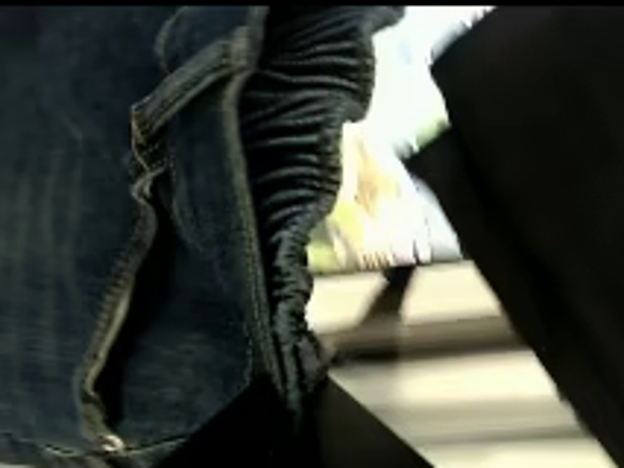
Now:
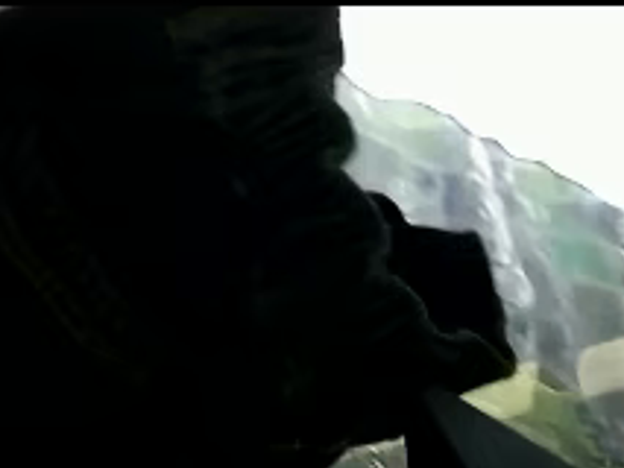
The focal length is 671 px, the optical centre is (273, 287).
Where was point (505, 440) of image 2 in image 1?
on the gripper
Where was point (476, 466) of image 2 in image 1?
on the gripper
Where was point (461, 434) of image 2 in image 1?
on the gripper
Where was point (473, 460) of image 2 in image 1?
on the gripper
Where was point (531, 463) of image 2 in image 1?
on the gripper
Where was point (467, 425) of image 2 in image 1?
on the gripper
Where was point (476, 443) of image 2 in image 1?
on the gripper
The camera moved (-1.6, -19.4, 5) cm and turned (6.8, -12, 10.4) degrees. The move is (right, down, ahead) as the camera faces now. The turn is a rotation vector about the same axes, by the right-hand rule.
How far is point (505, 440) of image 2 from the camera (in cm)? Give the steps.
Same point in image 1: it moves with the camera, so can't triangulate
Estimated depth ≈ 11.4 cm
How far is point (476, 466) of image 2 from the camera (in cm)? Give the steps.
Same point in image 1: it moves with the camera, so can't triangulate
Estimated depth ≈ 10.9 cm
